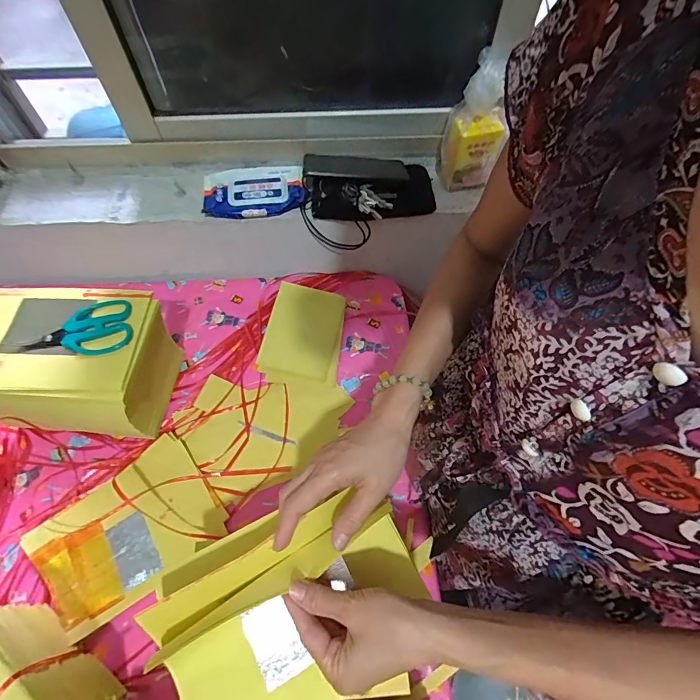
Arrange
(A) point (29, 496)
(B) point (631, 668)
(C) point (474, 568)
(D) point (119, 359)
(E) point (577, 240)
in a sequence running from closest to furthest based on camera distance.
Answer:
(E) point (577, 240)
(B) point (631, 668)
(C) point (474, 568)
(D) point (119, 359)
(A) point (29, 496)

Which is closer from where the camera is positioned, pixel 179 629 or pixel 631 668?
pixel 631 668

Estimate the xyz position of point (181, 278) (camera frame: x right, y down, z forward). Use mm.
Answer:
(-328, -138, 780)

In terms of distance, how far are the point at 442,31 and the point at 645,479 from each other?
64.4cm

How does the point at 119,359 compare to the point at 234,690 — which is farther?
the point at 119,359

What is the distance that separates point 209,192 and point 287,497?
1.750 feet

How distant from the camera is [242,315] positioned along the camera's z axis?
730 mm

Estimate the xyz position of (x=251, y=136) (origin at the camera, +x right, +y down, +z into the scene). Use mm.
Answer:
(-160, -343, 656)

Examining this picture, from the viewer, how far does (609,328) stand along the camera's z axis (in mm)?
208

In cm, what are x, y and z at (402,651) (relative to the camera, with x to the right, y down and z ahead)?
(3.7, 21.4, 28.3)

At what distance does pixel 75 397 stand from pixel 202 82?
2.786 ft

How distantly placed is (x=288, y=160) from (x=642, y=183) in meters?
0.593

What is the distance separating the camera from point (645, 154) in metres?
0.189

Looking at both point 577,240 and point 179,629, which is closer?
point 577,240

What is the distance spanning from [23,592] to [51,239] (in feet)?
1.805

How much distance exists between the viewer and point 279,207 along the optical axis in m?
0.657

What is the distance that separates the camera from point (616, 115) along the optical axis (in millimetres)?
193

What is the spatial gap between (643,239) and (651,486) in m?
0.118

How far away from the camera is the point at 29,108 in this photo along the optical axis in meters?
0.796

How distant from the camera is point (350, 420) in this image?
638mm

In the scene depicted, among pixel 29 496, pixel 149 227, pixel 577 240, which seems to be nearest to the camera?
pixel 577 240

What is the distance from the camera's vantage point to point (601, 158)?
19.9 centimetres

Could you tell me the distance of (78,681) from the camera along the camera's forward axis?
437 millimetres
